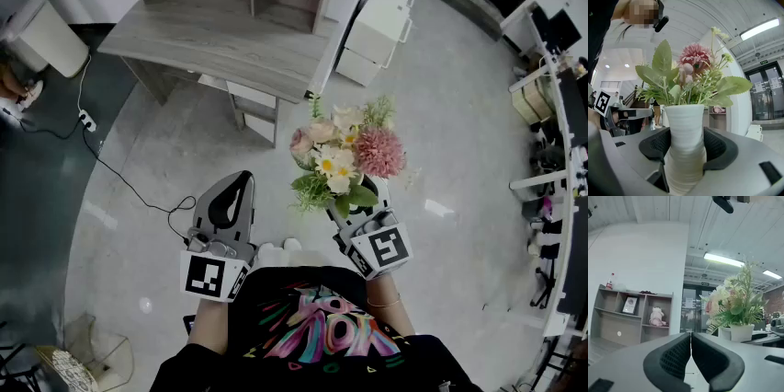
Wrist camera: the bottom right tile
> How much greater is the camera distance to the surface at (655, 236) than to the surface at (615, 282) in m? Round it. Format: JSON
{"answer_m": 0.3}
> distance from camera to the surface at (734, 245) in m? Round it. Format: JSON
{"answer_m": 2.1}
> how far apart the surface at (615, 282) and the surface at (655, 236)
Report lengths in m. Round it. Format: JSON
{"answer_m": 1.1}
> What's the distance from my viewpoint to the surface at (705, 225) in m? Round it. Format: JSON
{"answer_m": 1.7}
